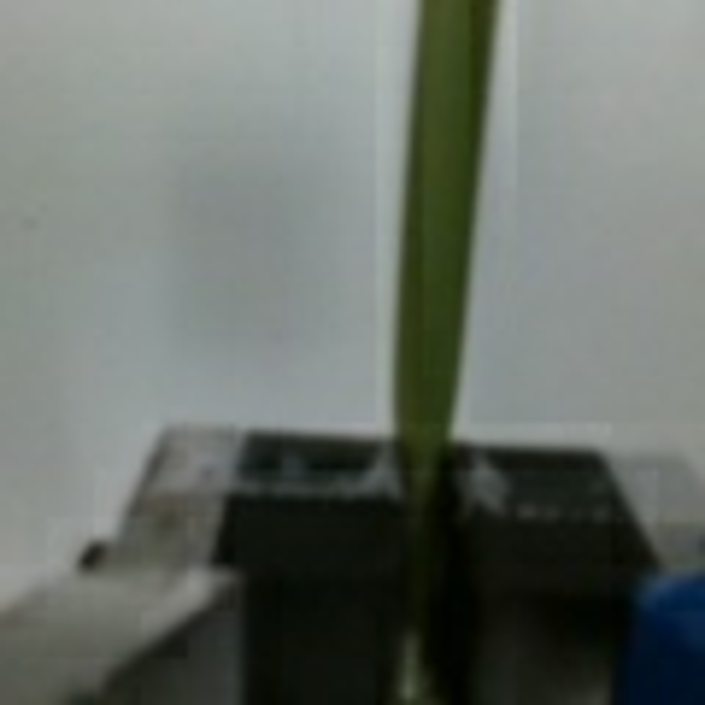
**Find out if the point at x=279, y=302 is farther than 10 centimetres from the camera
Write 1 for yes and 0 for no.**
1

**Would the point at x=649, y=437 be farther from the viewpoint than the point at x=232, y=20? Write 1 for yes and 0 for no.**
1

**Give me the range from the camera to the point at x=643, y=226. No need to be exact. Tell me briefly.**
Around 28 centimetres.

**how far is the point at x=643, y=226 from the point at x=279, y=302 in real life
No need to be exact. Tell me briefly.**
Straight line: 12 centimetres.

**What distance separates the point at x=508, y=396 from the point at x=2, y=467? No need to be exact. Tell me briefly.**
~16 centimetres

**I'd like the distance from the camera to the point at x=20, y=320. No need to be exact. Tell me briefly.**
27 centimetres, roughly.

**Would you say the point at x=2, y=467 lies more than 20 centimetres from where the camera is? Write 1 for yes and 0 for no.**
1

